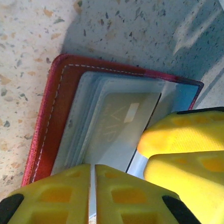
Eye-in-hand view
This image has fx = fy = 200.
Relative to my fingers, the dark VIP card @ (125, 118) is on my right.
